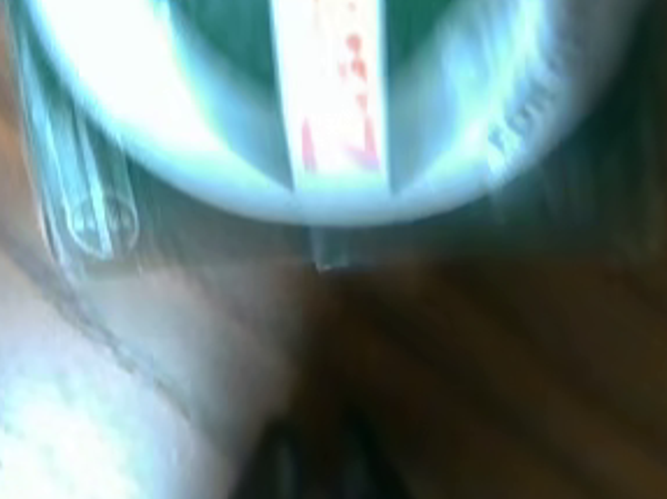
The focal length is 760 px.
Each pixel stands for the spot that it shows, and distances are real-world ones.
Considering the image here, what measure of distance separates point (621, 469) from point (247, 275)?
55mm

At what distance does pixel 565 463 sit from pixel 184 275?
0.182 ft

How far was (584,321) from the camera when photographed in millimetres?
100

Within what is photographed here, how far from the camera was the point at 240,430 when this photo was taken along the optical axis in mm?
101

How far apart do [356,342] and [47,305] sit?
0.135ft

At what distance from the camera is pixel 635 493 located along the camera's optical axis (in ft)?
0.335

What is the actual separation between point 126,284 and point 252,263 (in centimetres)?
1.7

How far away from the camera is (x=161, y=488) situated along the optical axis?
10.2 centimetres

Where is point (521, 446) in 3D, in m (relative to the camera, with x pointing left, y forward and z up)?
(-0.024, 0.101, -0.026)

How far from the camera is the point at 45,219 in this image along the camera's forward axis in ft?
0.322

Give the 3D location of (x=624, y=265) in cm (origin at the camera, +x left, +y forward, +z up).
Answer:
(-3.7, 9.9, -0.2)

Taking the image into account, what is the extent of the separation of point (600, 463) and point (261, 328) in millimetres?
47

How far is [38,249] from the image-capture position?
0.099m

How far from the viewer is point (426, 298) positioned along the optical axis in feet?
0.326

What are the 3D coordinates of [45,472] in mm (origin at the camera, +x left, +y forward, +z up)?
(39, 102, -30)

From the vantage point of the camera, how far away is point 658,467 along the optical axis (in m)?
0.102

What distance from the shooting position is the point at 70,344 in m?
0.100
